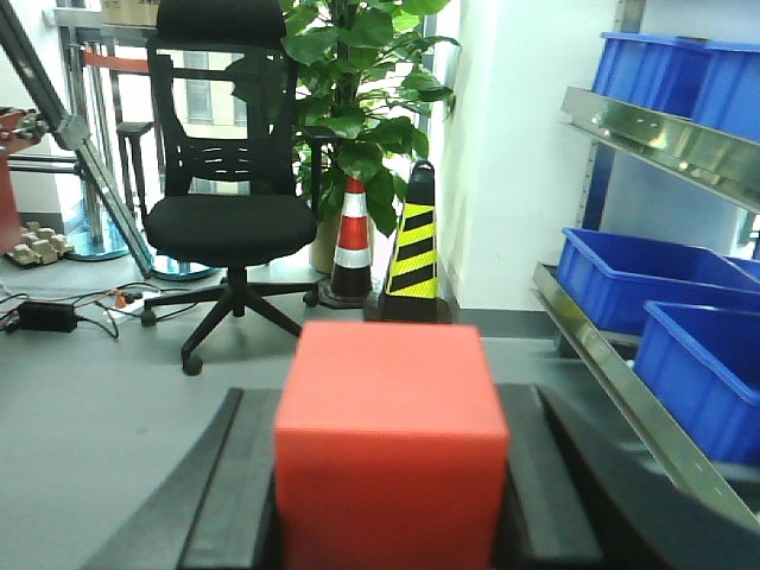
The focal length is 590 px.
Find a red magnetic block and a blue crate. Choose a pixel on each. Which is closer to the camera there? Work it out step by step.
Red magnetic block: pixel (392, 434), depth ≈ 7.7 cm
Blue crate: pixel (697, 362), depth ≈ 112.2 cm
Comparison: 7.7 < 112.2
Closer to the camera: red magnetic block
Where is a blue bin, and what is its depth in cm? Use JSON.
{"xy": [653, 71], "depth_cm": 129.4}
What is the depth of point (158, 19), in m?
1.863
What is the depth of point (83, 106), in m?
2.417
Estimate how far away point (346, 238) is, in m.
2.264
